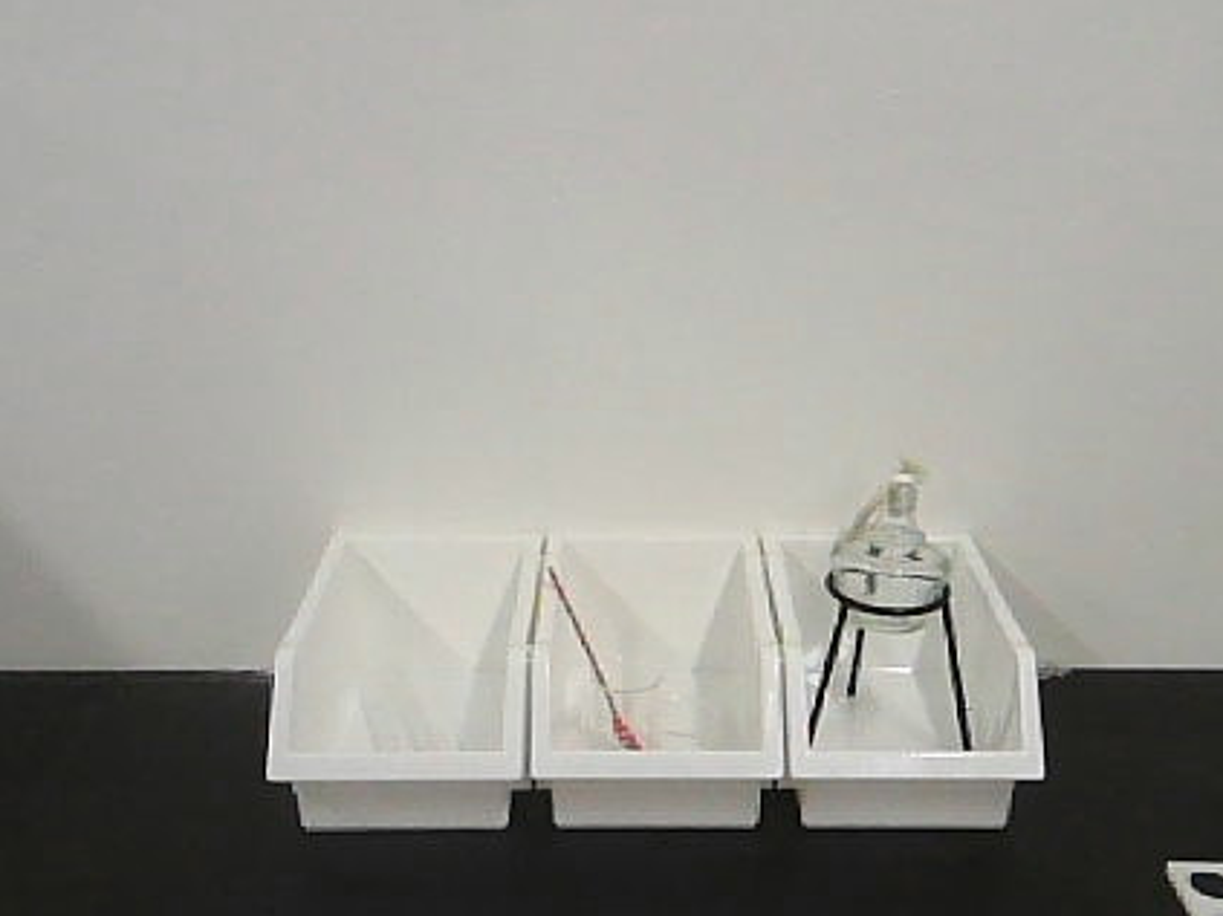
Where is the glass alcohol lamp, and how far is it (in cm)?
(886, 564), 93.0 cm
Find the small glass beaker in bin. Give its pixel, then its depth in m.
(634, 706), 0.998 m
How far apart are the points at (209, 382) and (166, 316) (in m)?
0.053
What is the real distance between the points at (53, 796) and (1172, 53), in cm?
87.5
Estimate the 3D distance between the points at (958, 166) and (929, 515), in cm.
24.6
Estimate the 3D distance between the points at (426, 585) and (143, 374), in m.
0.247
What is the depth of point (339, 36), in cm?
90.9
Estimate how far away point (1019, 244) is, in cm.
96.2
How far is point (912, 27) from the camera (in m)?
0.906
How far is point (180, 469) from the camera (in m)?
1.021
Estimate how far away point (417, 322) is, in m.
0.978
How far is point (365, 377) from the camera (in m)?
0.994
